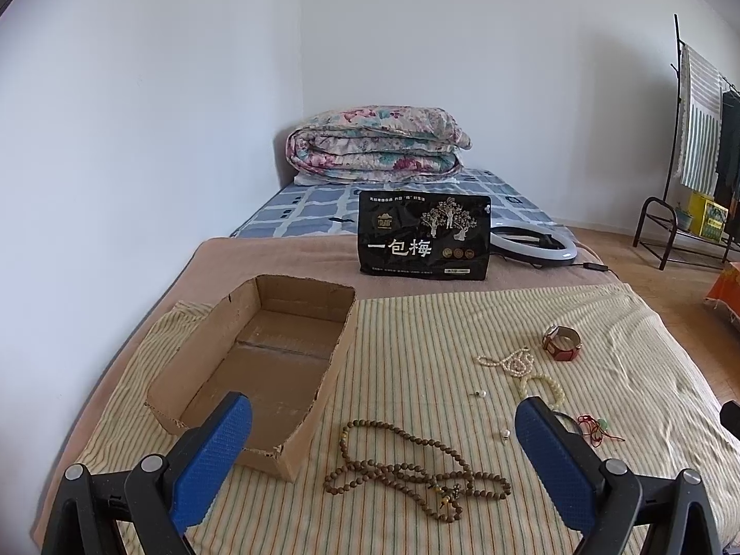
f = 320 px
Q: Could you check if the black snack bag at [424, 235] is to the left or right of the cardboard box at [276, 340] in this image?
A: Right.
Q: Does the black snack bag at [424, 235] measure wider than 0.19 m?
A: No.
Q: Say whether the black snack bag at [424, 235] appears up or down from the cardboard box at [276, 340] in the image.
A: Up.
